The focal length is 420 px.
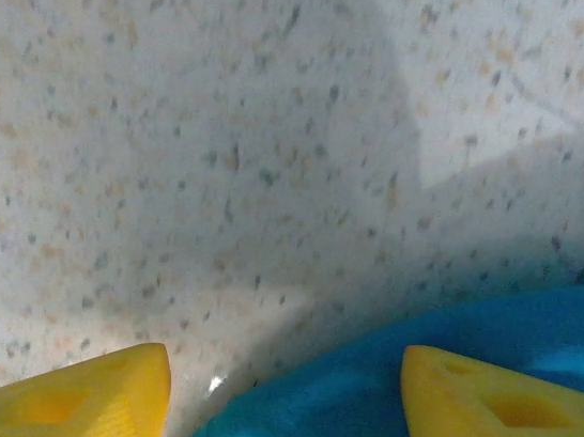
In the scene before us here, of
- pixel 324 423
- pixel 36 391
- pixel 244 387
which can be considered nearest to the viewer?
pixel 36 391

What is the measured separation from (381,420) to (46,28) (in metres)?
0.116

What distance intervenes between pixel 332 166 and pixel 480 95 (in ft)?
0.131

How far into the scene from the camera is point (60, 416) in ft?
0.236

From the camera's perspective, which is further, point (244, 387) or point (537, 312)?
point (244, 387)

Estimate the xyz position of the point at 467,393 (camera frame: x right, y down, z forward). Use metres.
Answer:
(0.029, 0.029, 0.069)

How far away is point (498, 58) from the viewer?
101 millimetres

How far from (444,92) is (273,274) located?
0.061 metres

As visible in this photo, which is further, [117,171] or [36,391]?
[117,171]

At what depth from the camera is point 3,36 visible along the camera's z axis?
93 mm

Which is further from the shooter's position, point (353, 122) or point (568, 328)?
point (353, 122)

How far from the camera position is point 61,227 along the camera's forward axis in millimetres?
101

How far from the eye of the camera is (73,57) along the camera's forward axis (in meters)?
0.095

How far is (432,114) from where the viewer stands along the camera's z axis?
0.335ft

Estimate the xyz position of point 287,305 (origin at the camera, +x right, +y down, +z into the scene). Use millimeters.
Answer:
(-1, 22, 108)

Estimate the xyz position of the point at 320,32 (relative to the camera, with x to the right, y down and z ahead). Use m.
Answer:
(0.007, -0.044, 0.097)

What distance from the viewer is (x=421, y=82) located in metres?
0.101

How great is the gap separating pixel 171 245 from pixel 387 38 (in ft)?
0.237

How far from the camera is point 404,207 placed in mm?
105

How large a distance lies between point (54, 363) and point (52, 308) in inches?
0.61

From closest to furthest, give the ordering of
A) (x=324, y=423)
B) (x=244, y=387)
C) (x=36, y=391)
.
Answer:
(x=36, y=391) → (x=324, y=423) → (x=244, y=387)

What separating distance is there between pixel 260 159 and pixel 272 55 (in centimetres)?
2.5

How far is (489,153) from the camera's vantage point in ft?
0.343
